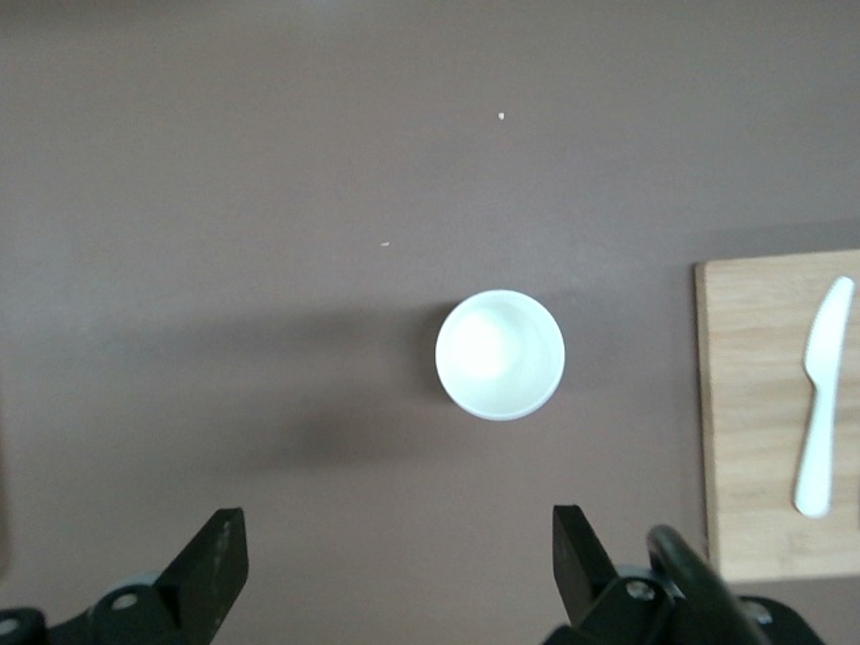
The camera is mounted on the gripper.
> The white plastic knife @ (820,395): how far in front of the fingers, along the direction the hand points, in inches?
8.0 in
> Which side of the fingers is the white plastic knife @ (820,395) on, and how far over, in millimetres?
right 290 mm
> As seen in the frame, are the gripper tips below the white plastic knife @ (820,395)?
yes
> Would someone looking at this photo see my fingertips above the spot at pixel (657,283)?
no
